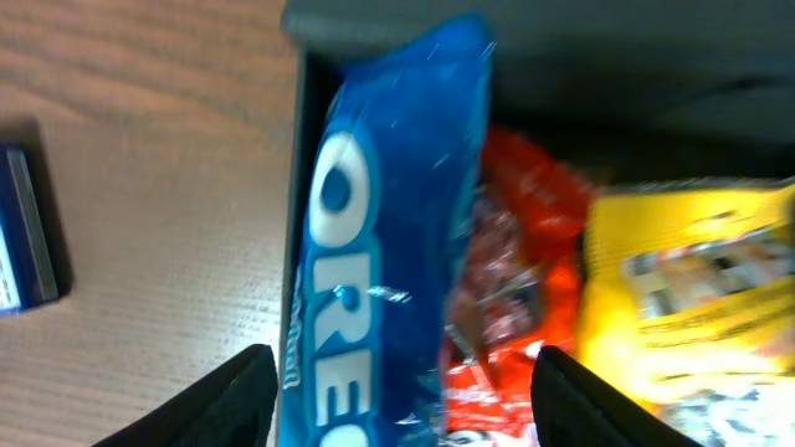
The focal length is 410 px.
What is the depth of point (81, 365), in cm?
19.7
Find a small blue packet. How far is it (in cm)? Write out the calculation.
Position in the image: (399, 154)
Edges: (306, 220), (466, 243)
Apparent size = √((466 − 306)² + (243 − 220)²) = 162 px
Physical size ≈ 4.2 cm
Distance = focal length × physical size ÷ apparent size = 410 × 4.2 ÷ 162 = 10.6 cm
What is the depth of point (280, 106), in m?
0.183
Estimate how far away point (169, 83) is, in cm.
18.4
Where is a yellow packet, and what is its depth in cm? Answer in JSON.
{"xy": [688, 312], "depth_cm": 13.0}
